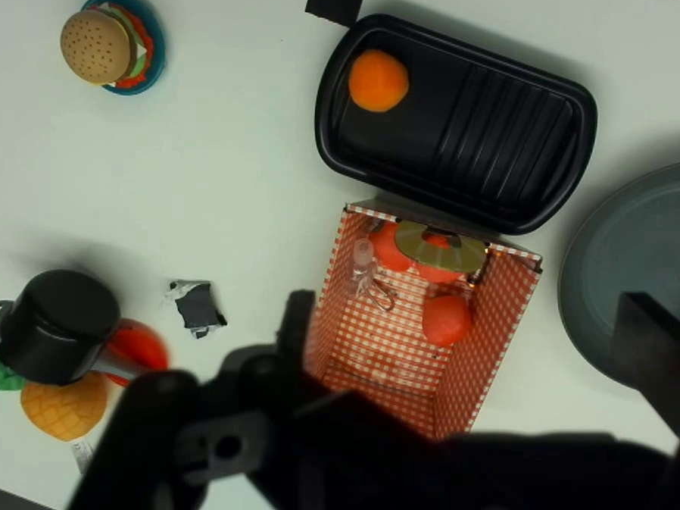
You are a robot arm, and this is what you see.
If the dark tray located at 497,138 had to go to where the plain orange located at 378,80 is, what would the move be in the camera's left/right, up/down and forward/back directions? Use cm. Answer: left: 11.6 cm, up: 4.6 cm, back: 3.4 cm
The grey plate located at 627,245 doesn't move. Which way, right or left, does the plain orange located at 378,80 need to travel in the image to reach it? Answer: right
Starting at the dark tray located at 497,138 in the picture, would you move down or up to reach the grey plate located at 627,245? Answer: down
Does the plain orange located at 378,80 come in narrower than 13 cm? True or false? Answer: true
